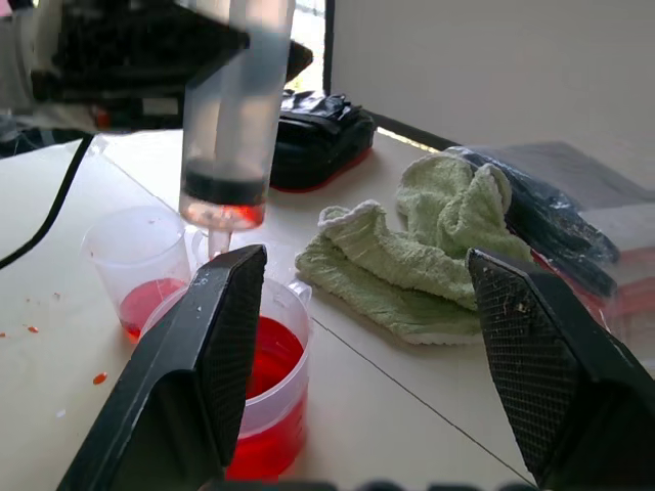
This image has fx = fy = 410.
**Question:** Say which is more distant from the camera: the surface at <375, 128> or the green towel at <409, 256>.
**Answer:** The surface at <375, 128>.

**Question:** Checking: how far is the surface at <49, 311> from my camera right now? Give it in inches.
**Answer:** About 14.9 in.

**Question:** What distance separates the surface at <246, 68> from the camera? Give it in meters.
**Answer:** About 0.155 m.

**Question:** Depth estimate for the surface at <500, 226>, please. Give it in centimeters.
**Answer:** About 40.7 cm.

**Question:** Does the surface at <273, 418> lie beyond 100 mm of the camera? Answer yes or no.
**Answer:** Yes.

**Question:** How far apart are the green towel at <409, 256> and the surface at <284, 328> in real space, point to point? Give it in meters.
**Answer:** About 0.151 m.

